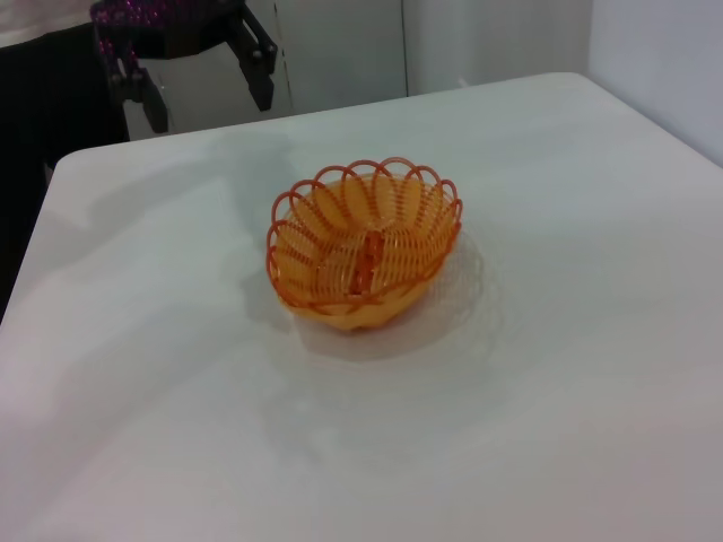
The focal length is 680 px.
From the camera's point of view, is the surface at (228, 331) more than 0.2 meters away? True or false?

true

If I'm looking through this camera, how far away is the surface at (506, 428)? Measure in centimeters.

The depth is 39.5 centimeters.

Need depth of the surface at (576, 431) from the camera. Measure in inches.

Its depth is about 15.4 inches.

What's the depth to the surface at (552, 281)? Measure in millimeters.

I'd say 505 millimeters.

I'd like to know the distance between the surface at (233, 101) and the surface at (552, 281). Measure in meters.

Estimated: 1.261 meters.

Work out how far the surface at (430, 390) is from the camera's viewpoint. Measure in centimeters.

Looks like 42.2 centimeters.

